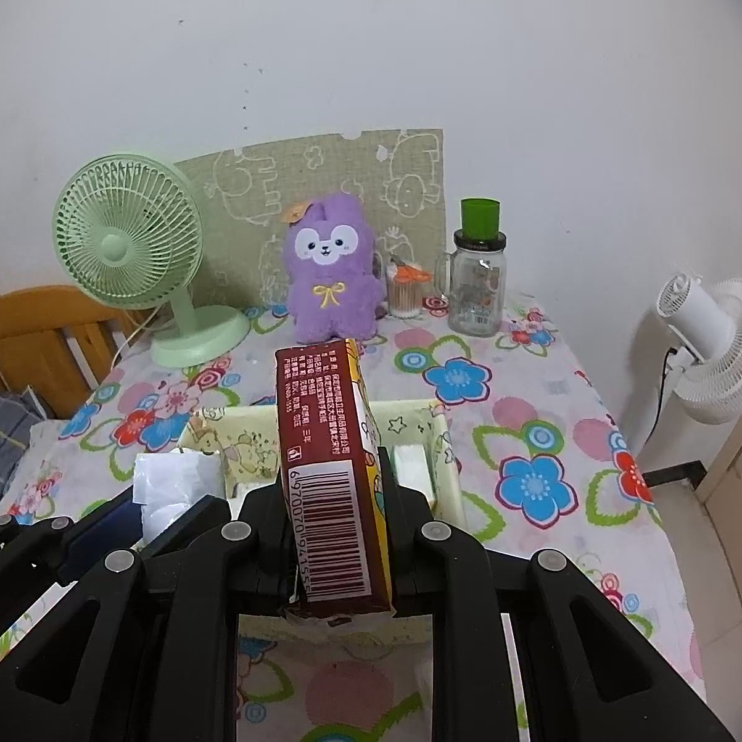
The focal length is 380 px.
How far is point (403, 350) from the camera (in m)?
0.506
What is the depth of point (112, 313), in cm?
67.6
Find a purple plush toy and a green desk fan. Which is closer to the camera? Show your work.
Purple plush toy: at (335, 292), depth ~ 51.2 cm
Green desk fan: at (126, 219), depth ~ 37.4 cm
Comparison: 37.4 < 51.2
Closer to the camera: green desk fan
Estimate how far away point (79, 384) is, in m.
0.822
